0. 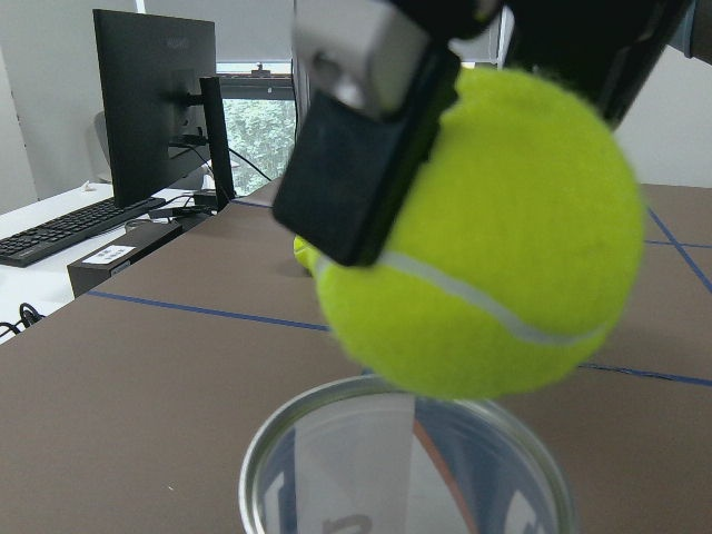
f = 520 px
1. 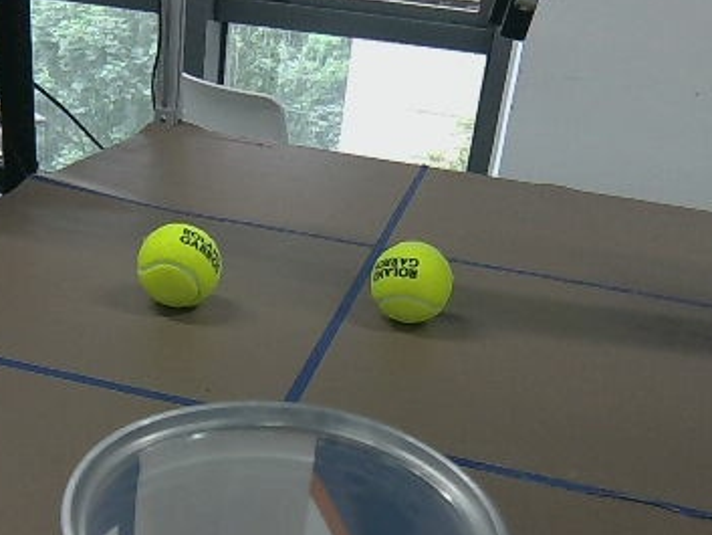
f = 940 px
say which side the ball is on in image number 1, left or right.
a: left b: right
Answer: a
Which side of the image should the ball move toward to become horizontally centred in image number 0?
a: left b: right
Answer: a
